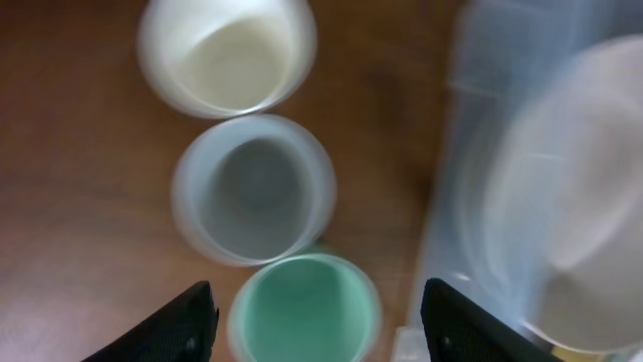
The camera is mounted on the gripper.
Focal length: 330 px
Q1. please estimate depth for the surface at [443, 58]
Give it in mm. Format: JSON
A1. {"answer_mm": 266}

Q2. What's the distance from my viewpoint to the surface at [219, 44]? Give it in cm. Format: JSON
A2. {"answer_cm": 23.8}

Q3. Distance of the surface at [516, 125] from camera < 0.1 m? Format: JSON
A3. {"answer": false}

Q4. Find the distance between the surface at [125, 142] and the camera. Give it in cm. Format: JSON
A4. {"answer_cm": 24.1}

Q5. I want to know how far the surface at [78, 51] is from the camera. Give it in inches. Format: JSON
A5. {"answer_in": 9.2}

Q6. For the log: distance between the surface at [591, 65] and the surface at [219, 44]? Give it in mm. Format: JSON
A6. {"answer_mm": 252}

